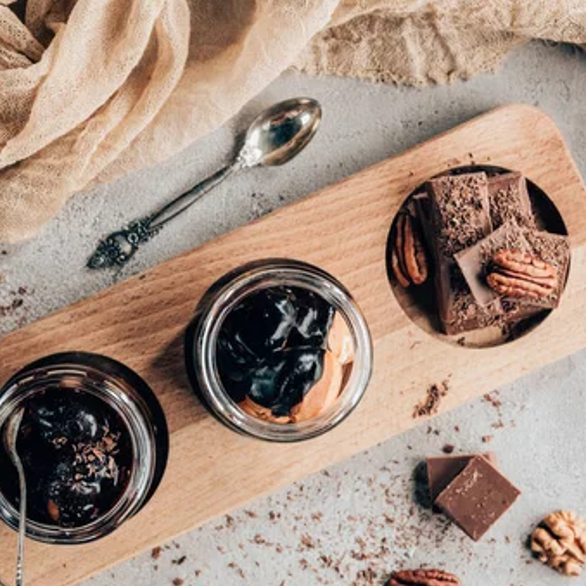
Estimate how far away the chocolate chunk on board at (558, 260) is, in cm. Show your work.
Endpoints: (542, 230), (553, 308)
Physical size: about 3.2 cm
Size in pixels = sqrt((553 - 542)^2 + (308 - 230)^2) = 79 px
Focal length: about 1850 px
Depth = focal length * physical size / size in pixels = 1850 * 3.2 / 79 = 74.9 cm
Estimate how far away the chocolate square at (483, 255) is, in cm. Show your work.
Endpoints: (466, 285), (529, 245)
Physical size: about 3.0 cm
Size in pixels = sqrt((529 - 466)^2 + (285 - 245)^2) = 75 px
Depth = focal length * physical size / size in pixels = 1850 * 3.0 / 75 = 74.0 cm
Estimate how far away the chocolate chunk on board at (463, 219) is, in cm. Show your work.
Endpoints: (451, 174), (451, 257)
Physical size: about 3.4 cm
Size in pixels = 257 - 174 = 83 px
Depth = focal length * physical size / size in pixels = 1850 * 3.4 / 83 = 75.8 cm
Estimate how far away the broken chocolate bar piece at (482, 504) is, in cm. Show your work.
Endpoints: (500, 472), (454, 523)
Physical size: about 3.0 cm
Size in pixels = sqrt((500 - 454)^2 + (523 - 472)^2) = 69 px
Depth = focal length * physical size / size in pixels = 1850 * 3.0 / 69 = 80.4 cm
